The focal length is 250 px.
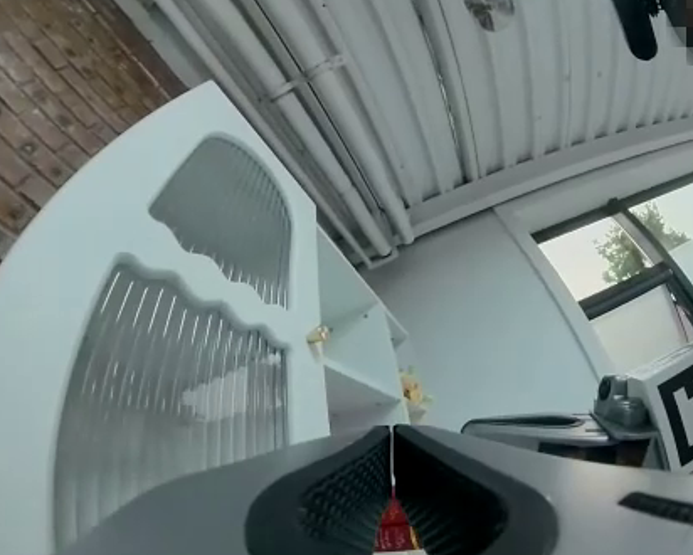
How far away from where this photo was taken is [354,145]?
1000 millimetres

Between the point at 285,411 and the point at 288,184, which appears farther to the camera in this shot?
the point at 288,184

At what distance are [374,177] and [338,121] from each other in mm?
287

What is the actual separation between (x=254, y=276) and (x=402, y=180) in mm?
1502

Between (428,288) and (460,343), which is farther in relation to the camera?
(428,288)

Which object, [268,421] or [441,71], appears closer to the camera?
[268,421]

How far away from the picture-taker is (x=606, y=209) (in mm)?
1345

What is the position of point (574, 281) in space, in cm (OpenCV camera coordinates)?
(146.6, -0.6, 127.5)

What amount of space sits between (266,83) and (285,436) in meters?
1.030

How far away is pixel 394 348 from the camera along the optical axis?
0.969m

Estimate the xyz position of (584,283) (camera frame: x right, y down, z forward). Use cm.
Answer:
(151.7, 0.3, 123.1)

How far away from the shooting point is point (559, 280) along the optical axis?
1.053m

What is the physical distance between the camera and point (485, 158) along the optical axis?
57.64 inches

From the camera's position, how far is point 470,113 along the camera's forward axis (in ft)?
4.095

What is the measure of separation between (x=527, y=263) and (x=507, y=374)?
642 millimetres

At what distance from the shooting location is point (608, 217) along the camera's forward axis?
1.345 m

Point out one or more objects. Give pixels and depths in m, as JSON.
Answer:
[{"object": "door", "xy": [180, 370], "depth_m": 0.162}]

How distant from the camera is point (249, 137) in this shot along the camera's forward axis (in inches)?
15.13
